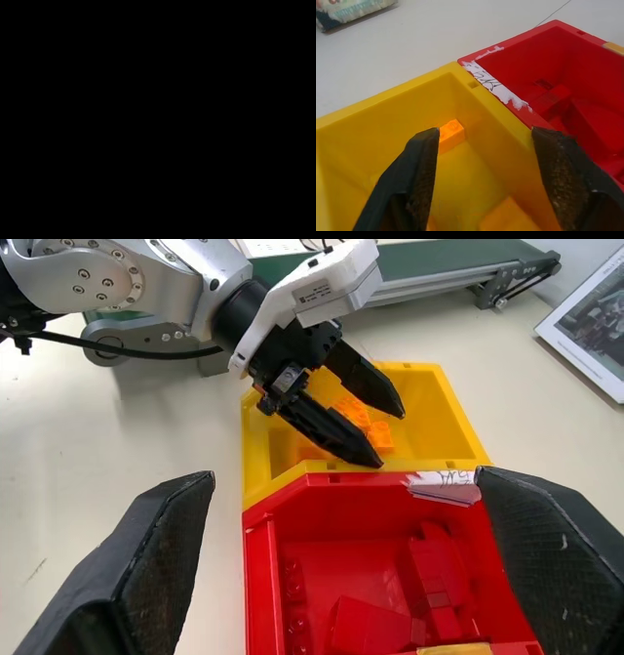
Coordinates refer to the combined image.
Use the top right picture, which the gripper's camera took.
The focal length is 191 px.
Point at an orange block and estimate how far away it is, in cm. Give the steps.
Position in the image: (451, 132)
Opposite edges: (441, 126), (455, 146)
Span in the image = √((455 - 441)² + (146 - 126)²) = 24 px
Physical span ≈ 2.4 cm
Depth = focal length · physical span / span in the image = 191 · 2.4 / 24 = 19.1 cm
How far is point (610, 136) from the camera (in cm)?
15.7
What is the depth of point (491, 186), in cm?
16.0
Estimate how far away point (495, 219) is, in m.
0.126
